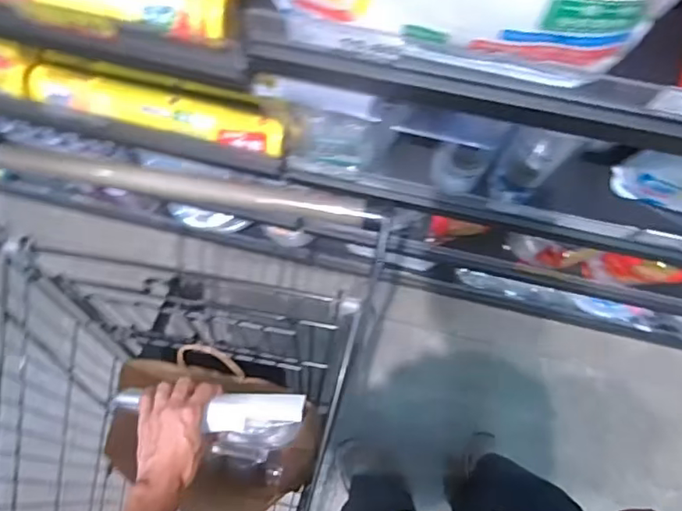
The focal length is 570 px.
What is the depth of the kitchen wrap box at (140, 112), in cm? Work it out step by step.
Edges: (26, 77), (284, 134)
True size ~ 35.3 cm
Size in pixels = sqrt((284 - 26)**2 + (134 - 77)**2) = 264 px
Distance = focal length * true size / size in pixels = 570 * 35.3 / 264 = 76.2 cm
